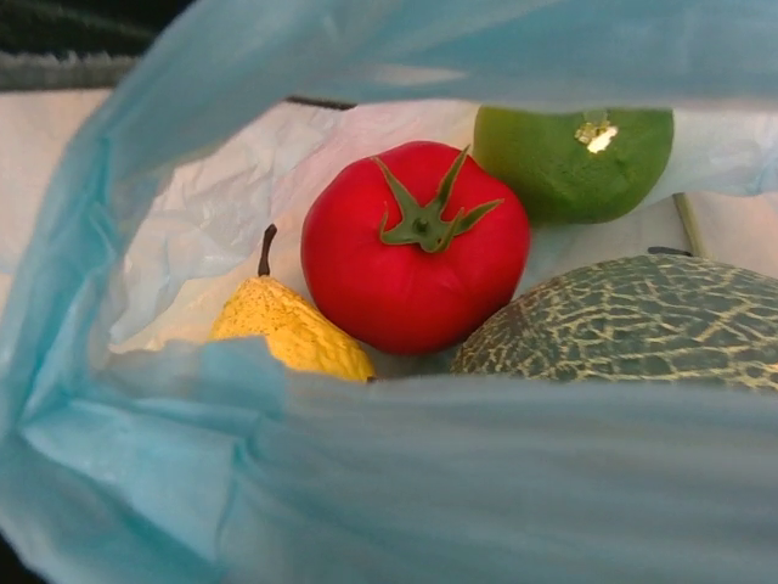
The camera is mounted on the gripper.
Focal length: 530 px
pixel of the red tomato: (413, 243)
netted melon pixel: (658, 321)
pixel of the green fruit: (571, 151)
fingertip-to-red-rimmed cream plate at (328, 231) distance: not visible
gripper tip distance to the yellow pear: 0.03 m
